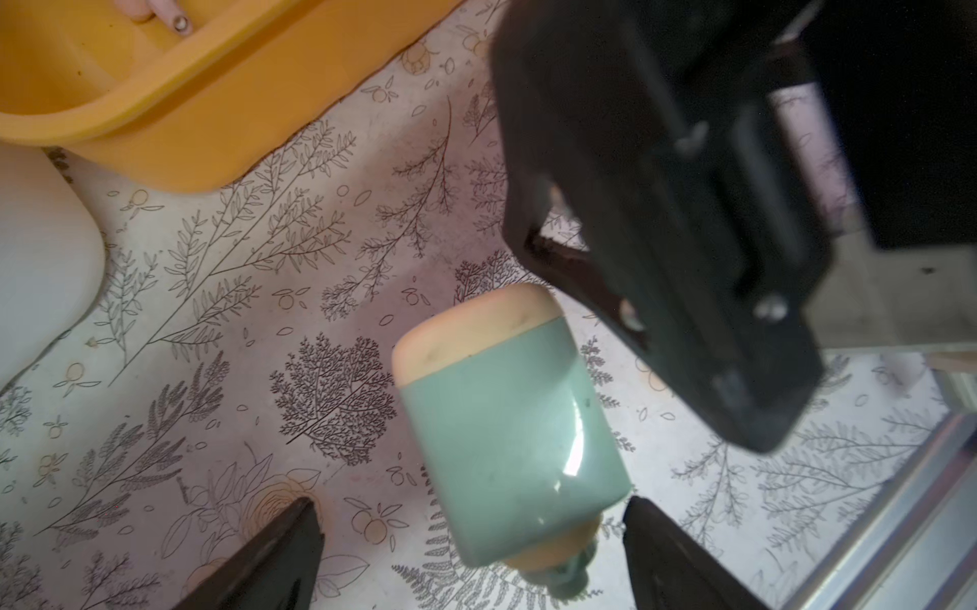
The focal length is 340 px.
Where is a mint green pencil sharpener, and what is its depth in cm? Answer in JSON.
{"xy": [513, 435], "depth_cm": 8.8}
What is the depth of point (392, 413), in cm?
16.4
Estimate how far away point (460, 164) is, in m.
0.179
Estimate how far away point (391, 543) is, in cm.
15.8
